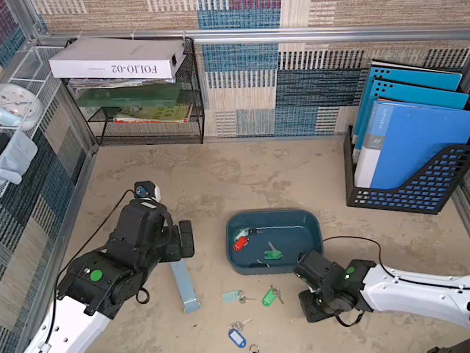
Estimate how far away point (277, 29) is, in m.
0.967
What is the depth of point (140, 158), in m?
1.190
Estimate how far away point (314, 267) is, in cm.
68.9
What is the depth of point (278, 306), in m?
0.883
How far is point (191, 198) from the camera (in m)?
1.082
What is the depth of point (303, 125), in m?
1.240
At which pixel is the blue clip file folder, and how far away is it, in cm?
(403, 138), 89.1 cm
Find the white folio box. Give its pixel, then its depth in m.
(130, 57), 0.830 m
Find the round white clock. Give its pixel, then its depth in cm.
(13, 104), 76.3 cm
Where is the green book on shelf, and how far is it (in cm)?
(162, 94), 104.6 cm
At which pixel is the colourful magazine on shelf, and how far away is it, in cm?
(157, 113), 102.2 cm
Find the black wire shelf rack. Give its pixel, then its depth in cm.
(117, 111), 102.0 cm
